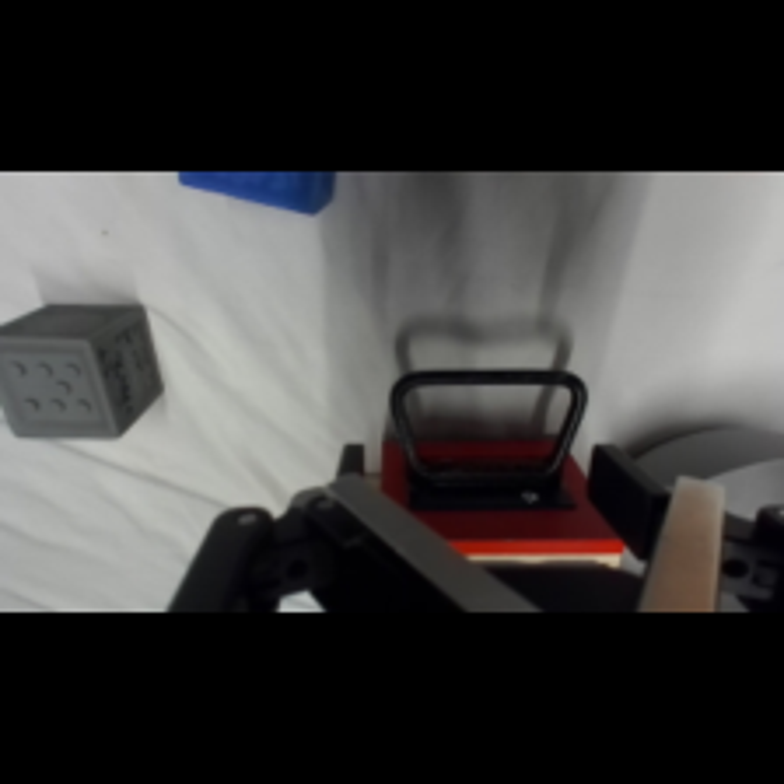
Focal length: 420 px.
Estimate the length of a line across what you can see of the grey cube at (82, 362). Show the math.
True size ≈ 7.0 cm
Edge pixels: (82, 306), (82, 435)
Size in pixels = 435 - 306 = 129 px
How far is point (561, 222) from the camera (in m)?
0.216
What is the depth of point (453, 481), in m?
0.229
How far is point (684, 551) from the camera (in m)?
0.084
